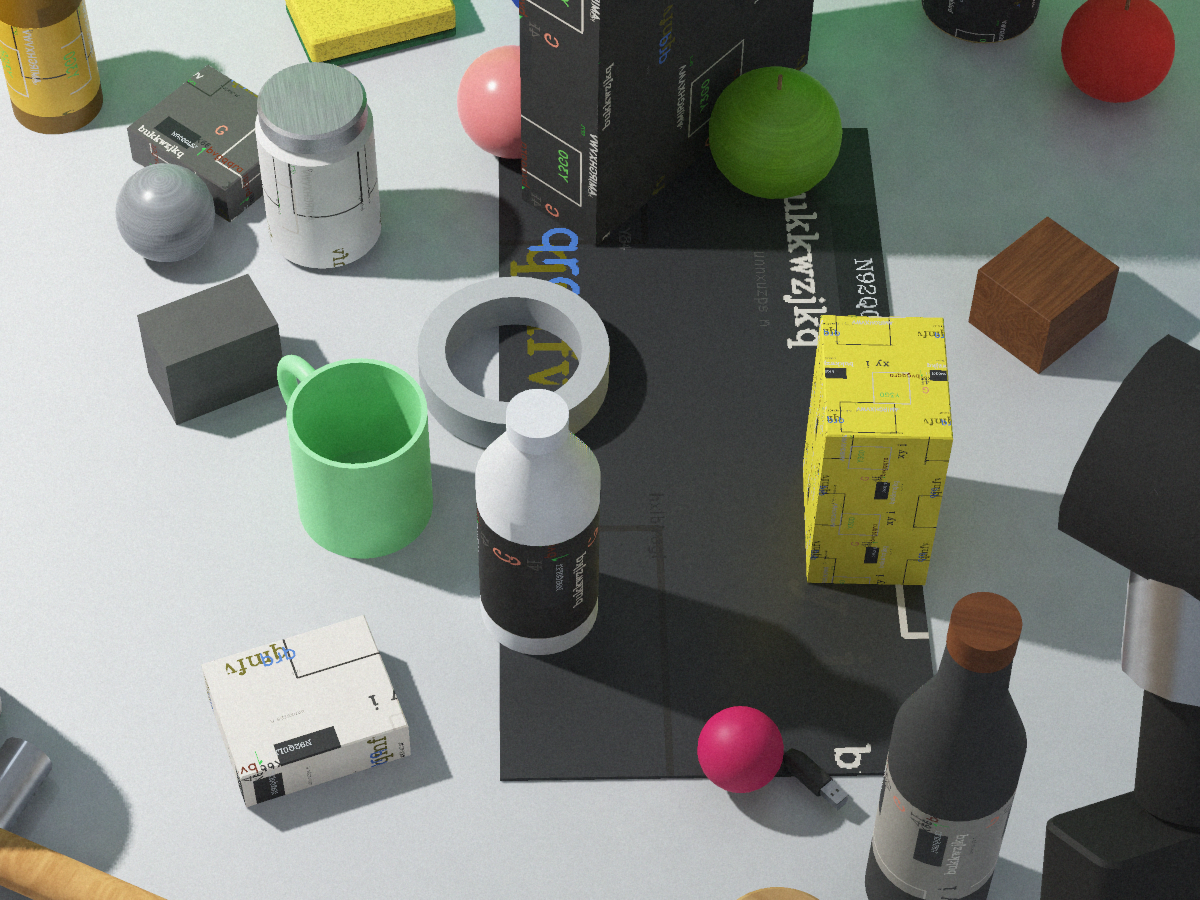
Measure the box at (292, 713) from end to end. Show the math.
Physical size ≈ 8.7 cm
Opposite edges: (222, 736), (390, 682)
Apparent size = √((390 − 222)² + (736 − 682)²) = 176 px
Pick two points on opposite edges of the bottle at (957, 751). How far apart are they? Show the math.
Physical size ≈ 5.8 cm
Opposite edges: (891, 738), (1022, 764)
Apparent size = √((1022 − 891)² + (764 − 738)²) = 134 px
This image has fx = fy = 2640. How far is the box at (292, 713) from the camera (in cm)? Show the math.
Depth = focal length × physical size / apparent size = 2640 × 8.7 / 176 = 130.5 cm
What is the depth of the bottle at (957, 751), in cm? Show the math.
Depth = focal length × physical size / apparent size = 2640 × 5.8 / 134 = 114.3 cm
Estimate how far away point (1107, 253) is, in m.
1.547
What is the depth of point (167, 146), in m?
1.550
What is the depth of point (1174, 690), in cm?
94.4
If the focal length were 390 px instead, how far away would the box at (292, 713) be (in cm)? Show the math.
Depth = focal length × physical size / apparent size = 390 × 8.7 / 176 = 19.3 cm
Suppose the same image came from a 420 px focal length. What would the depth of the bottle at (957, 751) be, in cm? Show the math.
Depth = focal length × physical size / apparent size = 420 × 5.8 / 134 = 18.2 cm
